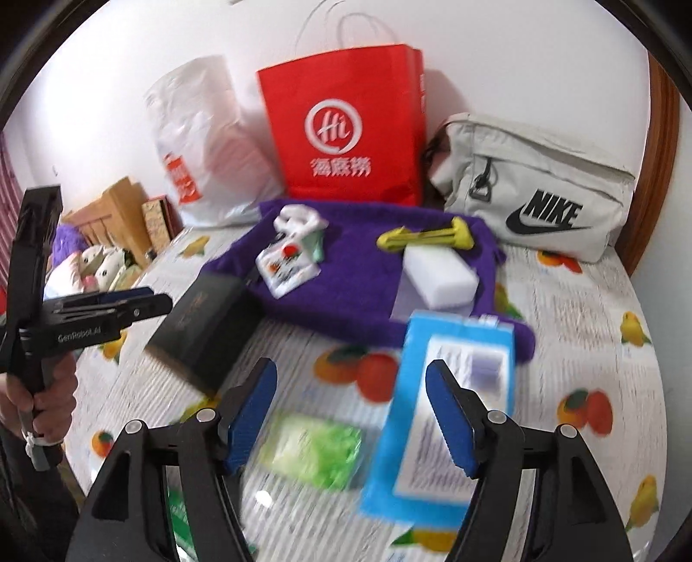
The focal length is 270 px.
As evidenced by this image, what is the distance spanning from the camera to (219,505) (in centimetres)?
4.1

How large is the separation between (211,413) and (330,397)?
0.17 metres

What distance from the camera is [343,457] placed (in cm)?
17.4

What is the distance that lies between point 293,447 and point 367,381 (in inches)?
3.60

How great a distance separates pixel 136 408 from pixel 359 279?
1.086 feet

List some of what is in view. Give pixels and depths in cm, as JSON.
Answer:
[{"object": "soft green packet", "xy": [312, 450], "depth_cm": 17.7}, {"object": "blue box", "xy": [411, 432], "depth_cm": 14.7}, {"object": "beige Nike pouch", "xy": [532, 190], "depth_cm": 27.5}]

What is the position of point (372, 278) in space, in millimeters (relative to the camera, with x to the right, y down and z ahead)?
(25, -18, 320)

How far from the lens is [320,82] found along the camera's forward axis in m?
0.28

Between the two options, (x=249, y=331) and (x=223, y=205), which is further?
(x=223, y=205)

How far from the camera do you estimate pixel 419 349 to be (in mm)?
187

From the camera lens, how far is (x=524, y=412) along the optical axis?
188 mm

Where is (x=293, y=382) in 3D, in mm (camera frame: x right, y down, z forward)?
(-56, 86, 244)

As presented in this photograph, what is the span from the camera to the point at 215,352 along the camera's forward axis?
0.756 feet

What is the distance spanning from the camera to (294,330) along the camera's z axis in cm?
28.6

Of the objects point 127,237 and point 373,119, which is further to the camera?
point 127,237

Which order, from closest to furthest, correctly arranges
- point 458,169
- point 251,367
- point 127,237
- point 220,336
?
point 220,336
point 251,367
point 458,169
point 127,237

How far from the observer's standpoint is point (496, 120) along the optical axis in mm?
260

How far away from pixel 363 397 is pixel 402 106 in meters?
0.34
